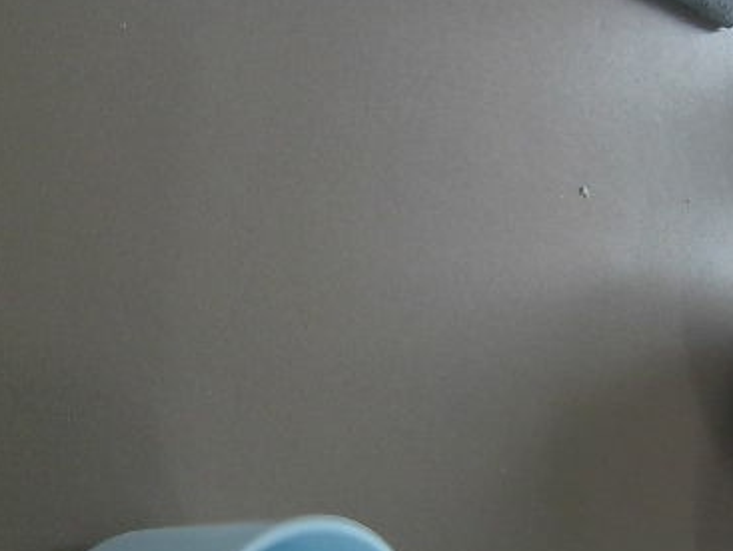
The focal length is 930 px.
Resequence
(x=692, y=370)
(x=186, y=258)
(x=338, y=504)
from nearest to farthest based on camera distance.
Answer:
(x=186, y=258), (x=338, y=504), (x=692, y=370)

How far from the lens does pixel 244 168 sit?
0.32 m

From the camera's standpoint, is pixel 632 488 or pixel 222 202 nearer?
pixel 222 202

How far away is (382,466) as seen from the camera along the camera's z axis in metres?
0.33

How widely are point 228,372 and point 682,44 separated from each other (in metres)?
0.32

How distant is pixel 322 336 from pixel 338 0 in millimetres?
127

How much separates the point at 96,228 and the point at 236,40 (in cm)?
8.4

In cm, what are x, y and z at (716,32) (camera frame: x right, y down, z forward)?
(19.7, -13.7, 50.9)

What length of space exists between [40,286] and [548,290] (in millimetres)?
212

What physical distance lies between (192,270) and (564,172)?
190mm

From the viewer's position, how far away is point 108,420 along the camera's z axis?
0.28 metres

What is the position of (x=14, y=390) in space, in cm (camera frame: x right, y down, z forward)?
(-9.6, 3.1, 26.2)

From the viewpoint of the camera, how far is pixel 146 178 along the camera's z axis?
29.3 cm

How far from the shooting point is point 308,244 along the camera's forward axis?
0.33m

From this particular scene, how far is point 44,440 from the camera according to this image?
0.27 m

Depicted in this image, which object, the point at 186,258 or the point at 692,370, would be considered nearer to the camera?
the point at 186,258

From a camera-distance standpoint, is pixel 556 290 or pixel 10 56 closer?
pixel 10 56

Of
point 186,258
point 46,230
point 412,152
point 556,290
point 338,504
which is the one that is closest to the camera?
point 46,230

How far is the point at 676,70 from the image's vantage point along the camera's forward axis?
48.0 centimetres

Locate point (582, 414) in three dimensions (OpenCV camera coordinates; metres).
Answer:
(0.093, 0.060, 0.399)

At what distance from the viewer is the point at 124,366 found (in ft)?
0.92

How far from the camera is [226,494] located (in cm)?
29.5

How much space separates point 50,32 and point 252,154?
0.238ft
